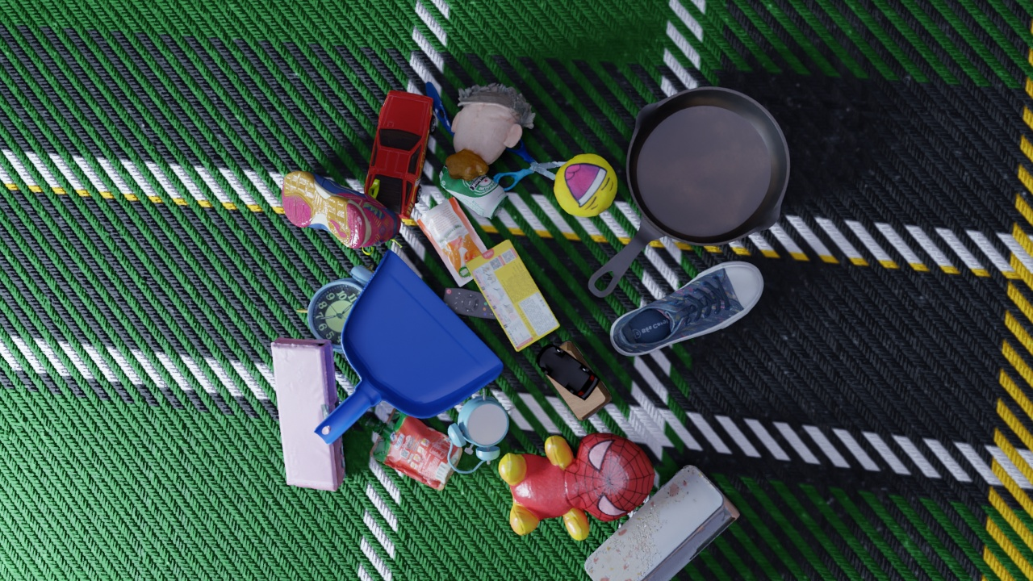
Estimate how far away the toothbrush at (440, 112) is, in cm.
113.0
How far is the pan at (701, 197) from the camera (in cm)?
107.8
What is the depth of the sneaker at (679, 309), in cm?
105.5
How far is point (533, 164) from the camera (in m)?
1.109
